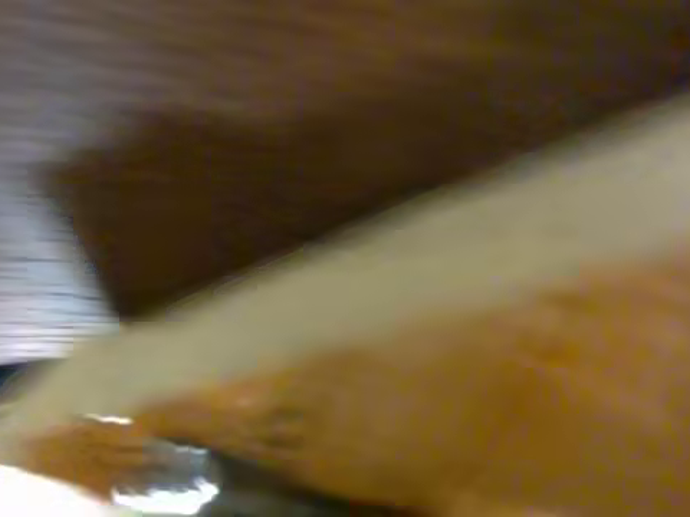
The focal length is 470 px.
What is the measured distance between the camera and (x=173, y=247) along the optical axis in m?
0.064

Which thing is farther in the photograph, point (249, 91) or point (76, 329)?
point (76, 329)

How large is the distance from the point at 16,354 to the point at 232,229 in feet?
0.163

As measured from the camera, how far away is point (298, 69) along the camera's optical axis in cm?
4.8

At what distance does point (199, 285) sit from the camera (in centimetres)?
7.1

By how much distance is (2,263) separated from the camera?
62mm

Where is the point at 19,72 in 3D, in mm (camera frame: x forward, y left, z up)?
(43, 32, 19)

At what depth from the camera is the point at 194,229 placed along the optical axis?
0.062 metres

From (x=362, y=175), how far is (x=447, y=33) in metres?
0.019

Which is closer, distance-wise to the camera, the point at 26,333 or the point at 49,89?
the point at 49,89

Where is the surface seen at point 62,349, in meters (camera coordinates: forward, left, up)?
(0.078, 0.050, -0.016)

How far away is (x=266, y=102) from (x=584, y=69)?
0.035 metres

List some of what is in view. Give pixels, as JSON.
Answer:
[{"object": "bag", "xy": [492, 329]}]

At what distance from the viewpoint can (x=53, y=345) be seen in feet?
0.253

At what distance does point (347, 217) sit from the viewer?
0.064 metres

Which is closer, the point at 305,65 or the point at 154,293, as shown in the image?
the point at 305,65

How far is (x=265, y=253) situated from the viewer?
68 mm
